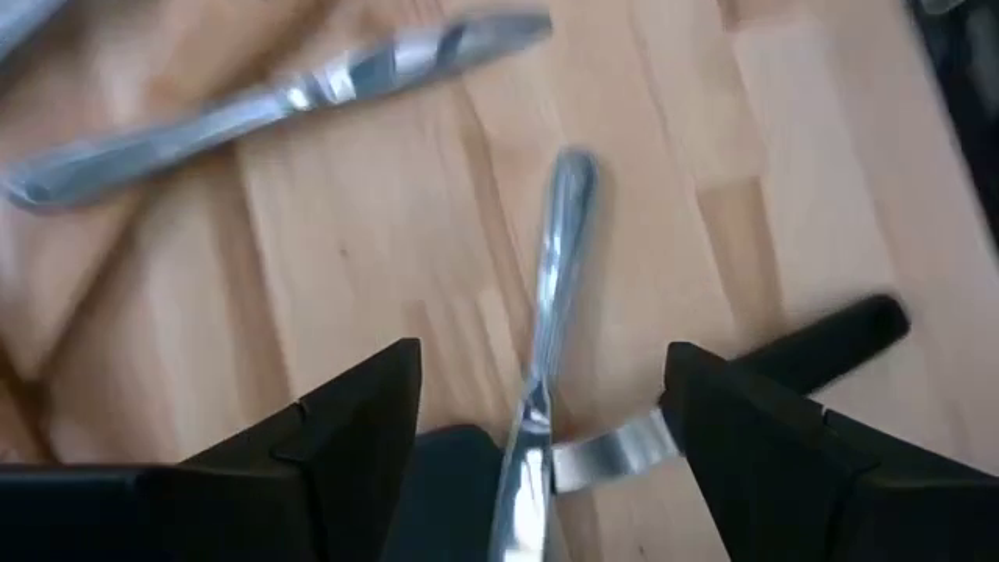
<question>Ignoring the half of the frame that the brown wooden slotted spatula at (213,36) is missing from, which half remains to look at, right or left?</question>
<answer>left</answer>
<question>Suppose two copies of the brown wooden slotted spatula at (213,36) slid sideways at the same speed in opposite directions. Which way, left or right, is the one that exits the photo first going?</question>
<answer>left</answer>
<question>Holding the gripper still, which way must the silvery metal utensil at (78,172) be shifted, right or left as the camera sees it, to end up at the gripper?</question>
<answer>right</answer>
<question>With y measured downward from the top of the image, whose center has the lower y number, the brown wooden slotted spatula at (213,36) or the silvery metal utensil at (78,172)?</question>
<answer>the brown wooden slotted spatula</answer>
<question>With image rows numbered from the top starting at zero, is the row number of the brown wooden slotted spatula at (213,36) smaller than that of the silvery metal utensil at (78,172)?</question>
<answer>yes</answer>
